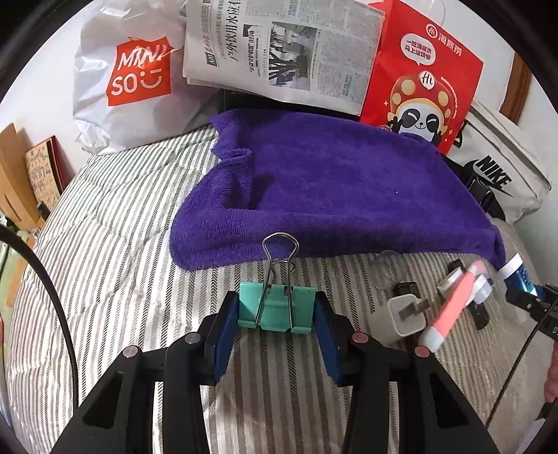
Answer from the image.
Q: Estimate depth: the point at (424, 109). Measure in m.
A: 0.24m, roughly.
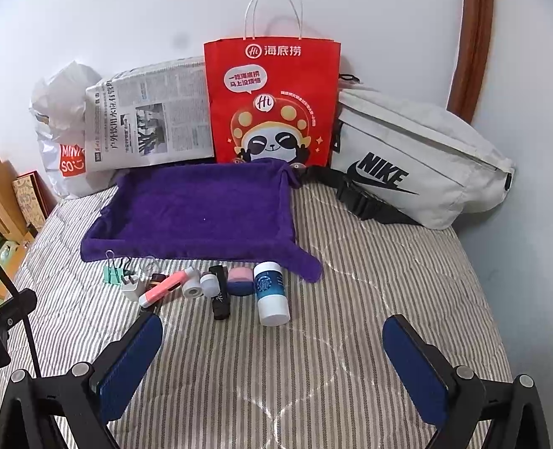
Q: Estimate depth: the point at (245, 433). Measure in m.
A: 0.20m, roughly.
